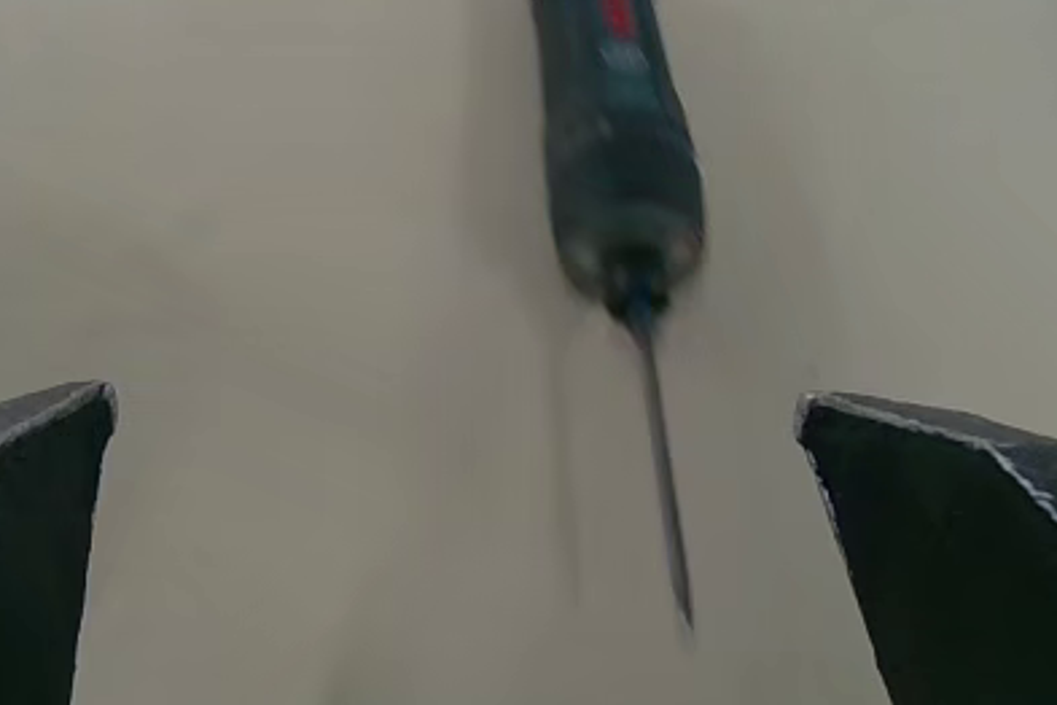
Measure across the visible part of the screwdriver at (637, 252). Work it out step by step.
Real size ≈ 3.5 cm
Edge pixels: (561, 261), (706, 245)
Size in pixels = √((706 − 561)² + (261 − 245)²) = 146 px
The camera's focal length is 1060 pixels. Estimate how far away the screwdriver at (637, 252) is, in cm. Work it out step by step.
Depth = focal length × real size ÷ size in pixels = 1060 × 3.5 ÷ 146 = 25.4 cm
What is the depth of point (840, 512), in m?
0.098
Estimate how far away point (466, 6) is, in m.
0.344
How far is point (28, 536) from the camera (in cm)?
7.8
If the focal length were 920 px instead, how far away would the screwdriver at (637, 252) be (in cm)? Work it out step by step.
Depth = focal length × real size ÷ size in pixels = 920 × 3.5 ÷ 146 = 22.1 cm
